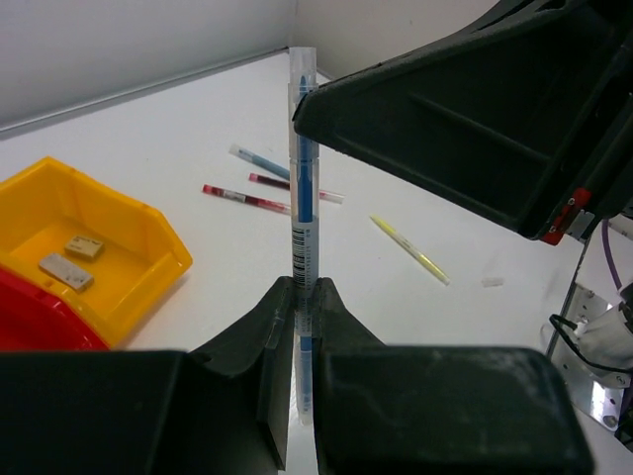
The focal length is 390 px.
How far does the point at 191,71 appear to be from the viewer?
0.738 metres

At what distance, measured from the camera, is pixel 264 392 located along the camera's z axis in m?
0.067

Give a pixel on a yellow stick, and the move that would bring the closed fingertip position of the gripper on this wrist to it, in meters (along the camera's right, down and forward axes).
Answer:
(410, 250), offset (0.134, -0.004, 0.391)

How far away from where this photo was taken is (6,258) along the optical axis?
0.318 metres

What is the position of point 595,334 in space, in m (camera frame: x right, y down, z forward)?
(0.338, 0.113, 0.466)

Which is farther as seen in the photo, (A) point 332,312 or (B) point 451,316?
(B) point 451,316

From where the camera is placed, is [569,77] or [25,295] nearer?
[569,77]

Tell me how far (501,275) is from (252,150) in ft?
1.362

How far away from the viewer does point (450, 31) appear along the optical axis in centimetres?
69.1

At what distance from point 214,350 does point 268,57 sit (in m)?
0.832

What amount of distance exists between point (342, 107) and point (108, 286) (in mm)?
376

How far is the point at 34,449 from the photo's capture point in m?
0.030

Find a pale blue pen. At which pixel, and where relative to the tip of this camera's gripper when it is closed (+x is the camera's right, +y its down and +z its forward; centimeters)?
(259, 159), offset (-8.4, -14.0, 43.2)

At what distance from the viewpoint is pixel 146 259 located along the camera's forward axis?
434 mm

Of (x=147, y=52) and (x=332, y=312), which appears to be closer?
(x=332, y=312)

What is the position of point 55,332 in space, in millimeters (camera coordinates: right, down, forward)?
(-227, 77, 329)

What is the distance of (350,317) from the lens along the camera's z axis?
102mm

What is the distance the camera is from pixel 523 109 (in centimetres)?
12.1

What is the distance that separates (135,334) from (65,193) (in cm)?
17.7
